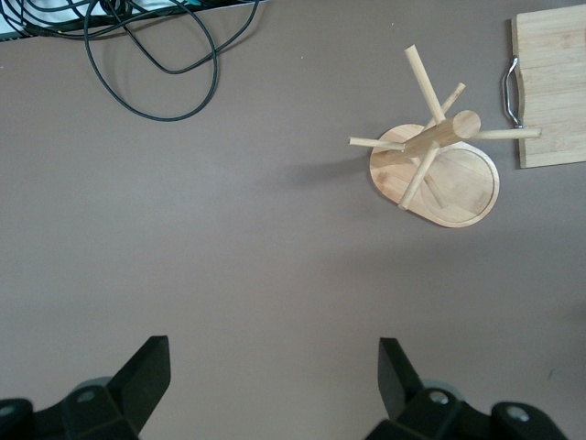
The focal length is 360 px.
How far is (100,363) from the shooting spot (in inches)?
25.20

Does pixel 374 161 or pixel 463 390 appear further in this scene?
pixel 463 390

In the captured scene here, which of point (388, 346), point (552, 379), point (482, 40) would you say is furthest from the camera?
point (552, 379)

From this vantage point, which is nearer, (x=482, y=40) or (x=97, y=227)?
(x=482, y=40)

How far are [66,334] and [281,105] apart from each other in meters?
0.559

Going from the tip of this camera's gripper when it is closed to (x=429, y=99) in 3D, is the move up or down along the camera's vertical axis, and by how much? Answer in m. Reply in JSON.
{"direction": "up", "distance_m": 0.179}

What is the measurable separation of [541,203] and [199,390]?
2.218 feet

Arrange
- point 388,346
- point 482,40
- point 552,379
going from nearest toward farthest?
point 388,346
point 482,40
point 552,379

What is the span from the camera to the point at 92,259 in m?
0.623

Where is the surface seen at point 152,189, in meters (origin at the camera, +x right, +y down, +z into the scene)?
(-0.247, -0.059, 0.609)

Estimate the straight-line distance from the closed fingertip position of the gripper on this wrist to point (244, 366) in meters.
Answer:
0.510

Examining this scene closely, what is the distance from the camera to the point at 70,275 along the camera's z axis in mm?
627

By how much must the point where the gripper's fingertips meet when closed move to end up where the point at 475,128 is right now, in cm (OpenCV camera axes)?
(16.5, -14.4, 14.0)

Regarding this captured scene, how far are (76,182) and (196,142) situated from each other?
8.81 inches

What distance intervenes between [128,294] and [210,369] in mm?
197

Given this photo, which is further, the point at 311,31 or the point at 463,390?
the point at 463,390

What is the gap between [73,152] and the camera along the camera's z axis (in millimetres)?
608

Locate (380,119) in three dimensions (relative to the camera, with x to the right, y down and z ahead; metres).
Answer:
(0.139, -0.172, 0.585)

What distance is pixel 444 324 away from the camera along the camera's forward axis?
2.001ft

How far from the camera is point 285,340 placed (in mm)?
624

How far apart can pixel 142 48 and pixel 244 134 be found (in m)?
0.223

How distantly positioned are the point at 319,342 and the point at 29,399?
21.39 inches

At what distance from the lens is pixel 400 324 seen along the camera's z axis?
61.3 centimetres

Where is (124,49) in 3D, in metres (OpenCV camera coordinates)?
(-0.287, -0.291, 0.591)

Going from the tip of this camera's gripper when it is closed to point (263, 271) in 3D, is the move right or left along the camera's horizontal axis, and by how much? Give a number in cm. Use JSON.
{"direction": "left", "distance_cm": 4.6}

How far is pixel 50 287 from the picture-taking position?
631 mm

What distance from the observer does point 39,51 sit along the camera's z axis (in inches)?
23.49
